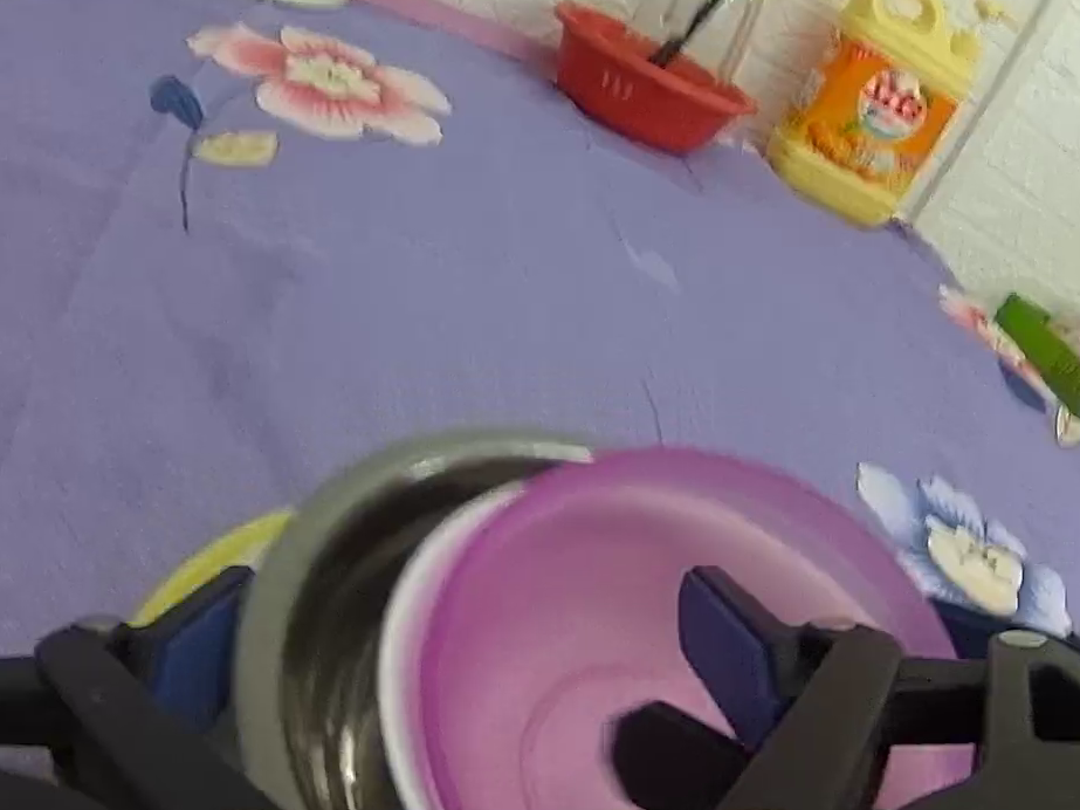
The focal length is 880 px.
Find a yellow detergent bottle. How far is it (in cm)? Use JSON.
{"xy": [888, 90], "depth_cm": 72.0}
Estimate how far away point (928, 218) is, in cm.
94.8
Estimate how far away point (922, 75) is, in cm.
71.3
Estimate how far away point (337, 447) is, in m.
0.25
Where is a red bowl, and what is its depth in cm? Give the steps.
Location: (673, 107)
Edges: (561, 44), (717, 132)
Apparent size = √((717 - 561)² + (132 - 44)²) = 179 px
Real size ≈ 14.0 cm
Distance = focal length × real size / apparent size = 880 × 14.0 / 179 = 68.8 cm
